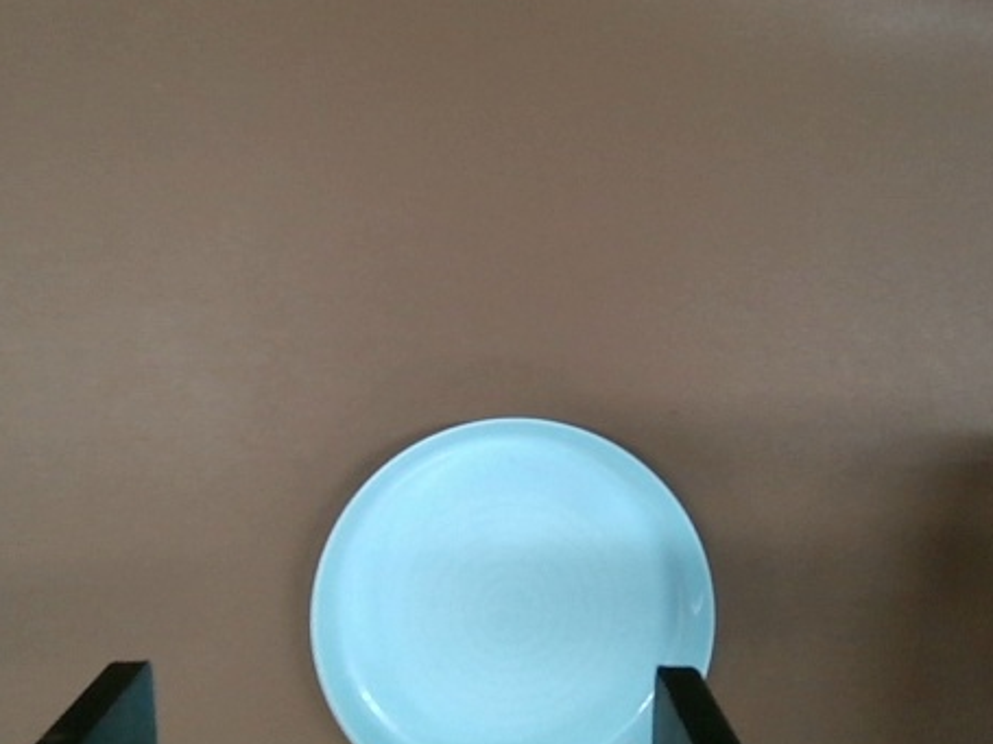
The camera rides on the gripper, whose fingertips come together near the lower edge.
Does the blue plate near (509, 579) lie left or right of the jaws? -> right
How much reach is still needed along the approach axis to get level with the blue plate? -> 9.3 inches
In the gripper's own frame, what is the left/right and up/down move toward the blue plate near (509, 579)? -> 1.4 inches right and 1.9 inches down
